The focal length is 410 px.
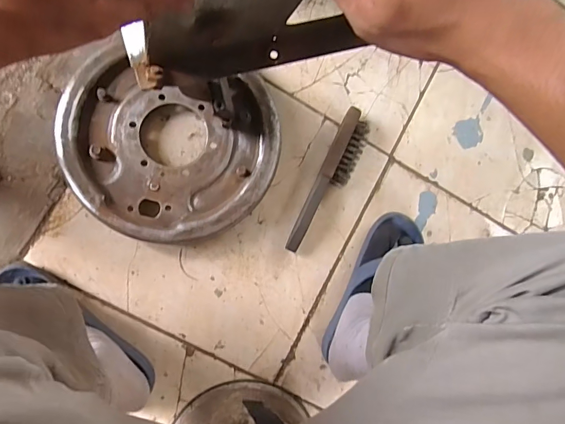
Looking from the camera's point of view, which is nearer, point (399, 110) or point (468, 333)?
point (468, 333)

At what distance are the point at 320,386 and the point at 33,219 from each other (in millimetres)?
489

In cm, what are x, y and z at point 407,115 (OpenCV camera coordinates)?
(20.5, -15.9, 66.4)

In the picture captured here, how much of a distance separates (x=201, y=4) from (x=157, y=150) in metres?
0.347

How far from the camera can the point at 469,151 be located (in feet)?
2.238

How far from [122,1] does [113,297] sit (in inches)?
17.81

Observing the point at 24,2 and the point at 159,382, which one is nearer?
the point at 24,2

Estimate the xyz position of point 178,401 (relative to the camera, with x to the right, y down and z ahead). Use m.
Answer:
(-0.153, 0.278, 0.596)

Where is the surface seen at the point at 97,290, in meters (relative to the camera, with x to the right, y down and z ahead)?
(-0.264, 0.113, 0.581)

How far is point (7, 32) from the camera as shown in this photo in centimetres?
20.6

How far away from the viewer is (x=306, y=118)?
2.086 feet

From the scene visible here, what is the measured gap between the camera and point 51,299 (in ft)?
1.301

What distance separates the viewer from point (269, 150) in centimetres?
58.5

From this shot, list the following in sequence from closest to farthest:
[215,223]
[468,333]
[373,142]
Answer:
1. [468,333]
2. [215,223]
3. [373,142]

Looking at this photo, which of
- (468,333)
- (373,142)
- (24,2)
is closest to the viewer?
(24,2)

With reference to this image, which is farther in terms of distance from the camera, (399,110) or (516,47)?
(399,110)

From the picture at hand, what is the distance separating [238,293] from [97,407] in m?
0.324

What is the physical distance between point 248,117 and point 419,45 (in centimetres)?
37.9

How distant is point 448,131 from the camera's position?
0.678 meters

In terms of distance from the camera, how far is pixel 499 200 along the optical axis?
69.2cm

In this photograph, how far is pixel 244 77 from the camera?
589 millimetres

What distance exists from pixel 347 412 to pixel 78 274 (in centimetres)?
41.5

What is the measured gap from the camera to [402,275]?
46.2 cm
